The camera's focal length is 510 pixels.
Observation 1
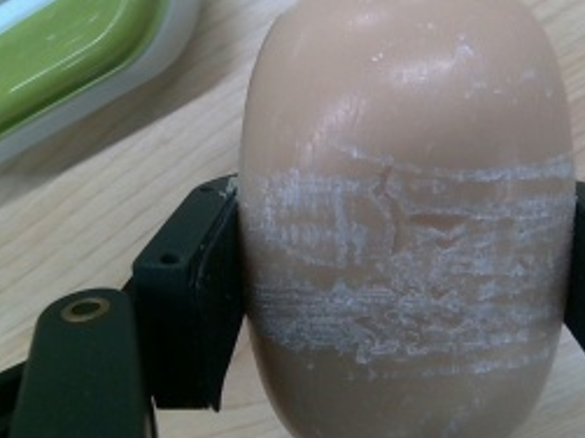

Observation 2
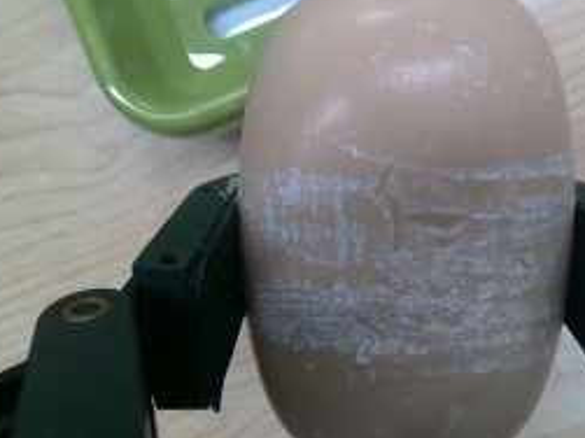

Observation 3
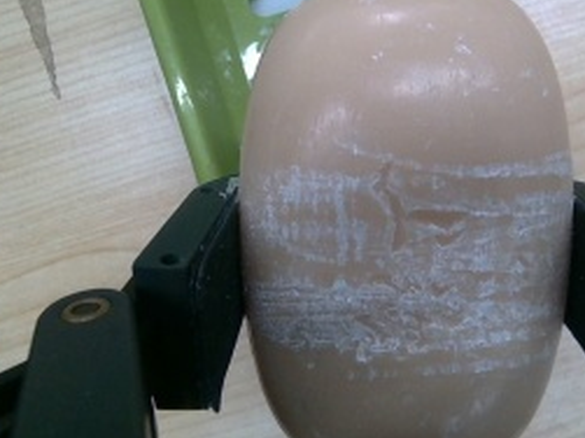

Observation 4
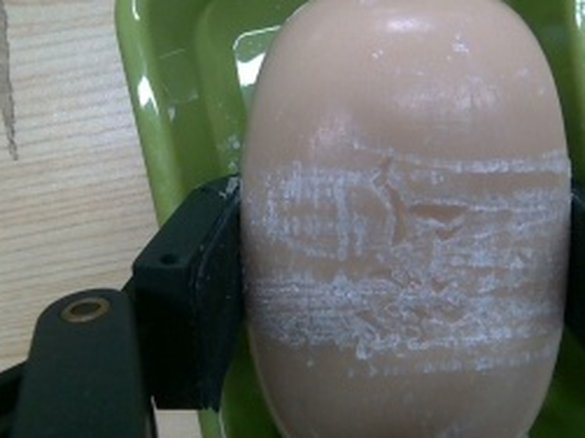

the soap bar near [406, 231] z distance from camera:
2.6 inches
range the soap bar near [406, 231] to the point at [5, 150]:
4.9 inches
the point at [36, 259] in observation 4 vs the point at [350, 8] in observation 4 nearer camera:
the point at [350, 8] in observation 4
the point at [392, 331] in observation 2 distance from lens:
2.8 inches
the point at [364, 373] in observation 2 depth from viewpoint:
2.9 inches
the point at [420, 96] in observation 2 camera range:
2.4 inches
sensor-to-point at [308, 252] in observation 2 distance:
2.8 inches
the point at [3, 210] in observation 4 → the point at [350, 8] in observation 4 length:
4.8 inches
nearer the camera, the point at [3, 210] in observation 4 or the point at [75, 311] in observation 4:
the point at [75, 311] in observation 4
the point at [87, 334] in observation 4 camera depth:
2.5 inches
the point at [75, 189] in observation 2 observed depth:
7.0 inches
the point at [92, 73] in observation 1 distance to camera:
4.1 inches
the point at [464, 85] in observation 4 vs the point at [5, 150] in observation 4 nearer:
the point at [464, 85] in observation 4
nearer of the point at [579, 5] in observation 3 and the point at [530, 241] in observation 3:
the point at [530, 241] in observation 3
